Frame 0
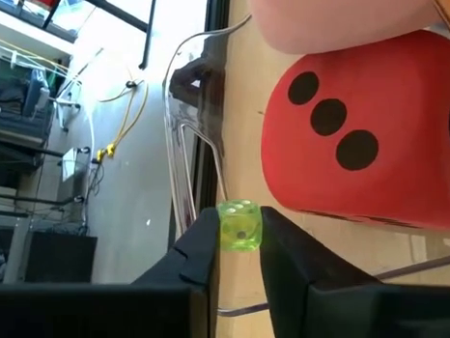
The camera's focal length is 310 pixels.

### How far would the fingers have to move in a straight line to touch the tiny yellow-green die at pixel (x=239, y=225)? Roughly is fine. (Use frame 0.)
1 centimeter

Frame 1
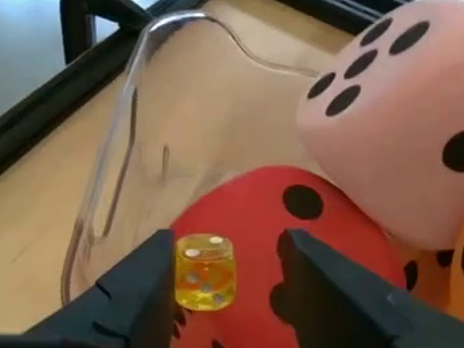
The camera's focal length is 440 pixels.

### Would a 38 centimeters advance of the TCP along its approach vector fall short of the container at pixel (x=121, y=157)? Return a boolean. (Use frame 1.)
false

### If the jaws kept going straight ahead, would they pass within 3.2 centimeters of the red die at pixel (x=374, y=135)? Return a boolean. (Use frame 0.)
false

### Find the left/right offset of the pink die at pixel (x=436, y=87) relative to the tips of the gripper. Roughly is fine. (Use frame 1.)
8 centimeters right

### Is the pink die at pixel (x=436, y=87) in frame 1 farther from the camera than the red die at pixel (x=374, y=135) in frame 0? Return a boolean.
true

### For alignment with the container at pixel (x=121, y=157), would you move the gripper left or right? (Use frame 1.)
left

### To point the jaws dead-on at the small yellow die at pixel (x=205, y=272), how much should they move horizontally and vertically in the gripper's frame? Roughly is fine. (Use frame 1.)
0 centimeters left; 1 centimeter down

